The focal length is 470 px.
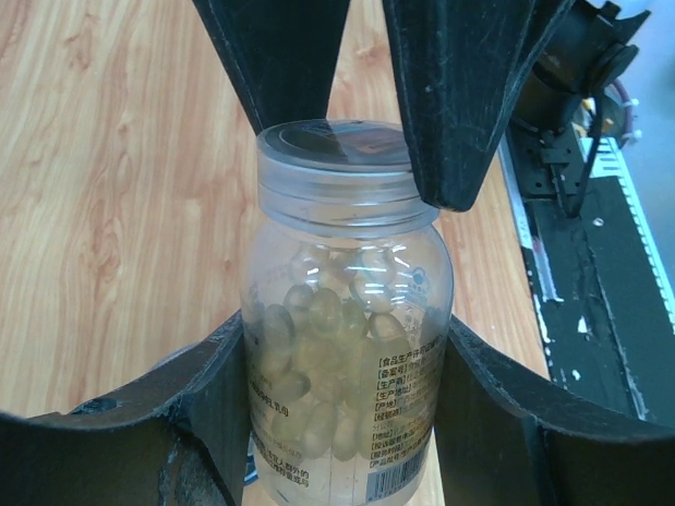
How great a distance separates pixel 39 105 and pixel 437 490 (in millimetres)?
504

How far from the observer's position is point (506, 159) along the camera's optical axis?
0.467m

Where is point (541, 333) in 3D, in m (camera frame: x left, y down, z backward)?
(-0.172, 0.068, -0.391)

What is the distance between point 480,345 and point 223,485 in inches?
2.53

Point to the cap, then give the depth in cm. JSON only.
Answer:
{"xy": [338, 169], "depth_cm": 8.4}

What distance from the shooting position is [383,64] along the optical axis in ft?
1.698

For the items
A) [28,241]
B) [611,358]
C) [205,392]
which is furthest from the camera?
[28,241]

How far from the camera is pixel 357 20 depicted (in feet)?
1.794

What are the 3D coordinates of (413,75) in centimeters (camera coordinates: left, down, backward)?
(-1.2, -2.7, -7.2)

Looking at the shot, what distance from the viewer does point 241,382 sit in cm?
11.2

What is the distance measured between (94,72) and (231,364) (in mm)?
499

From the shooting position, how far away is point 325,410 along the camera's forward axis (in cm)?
10.0

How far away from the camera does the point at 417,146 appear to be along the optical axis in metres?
0.079

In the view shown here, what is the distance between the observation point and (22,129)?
0.458m

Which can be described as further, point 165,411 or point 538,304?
point 538,304

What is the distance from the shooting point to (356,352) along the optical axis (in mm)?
95

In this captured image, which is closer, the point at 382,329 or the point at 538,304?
the point at 382,329
